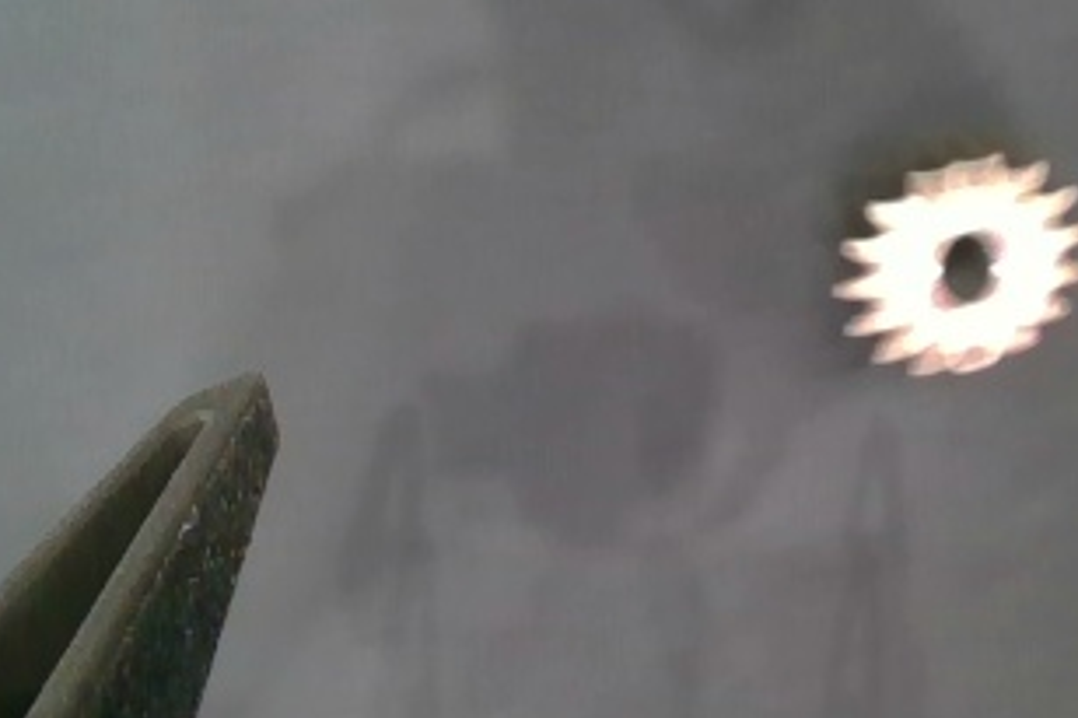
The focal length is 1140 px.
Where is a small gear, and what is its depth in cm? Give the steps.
Position in the image: (967, 267)
Edge pixels: (940, 170), (988, 364)
Span in the image = sqrt((988 - 940)**2 + (364 - 170)**2) = 200 px
Actual span ~ 3.9 cm
Depth = focal length * actual span / span in the image = 1140 * 3.9 / 200 = 22.2 cm
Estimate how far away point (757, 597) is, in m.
0.275
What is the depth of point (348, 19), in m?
0.202
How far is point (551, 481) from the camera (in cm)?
25.5
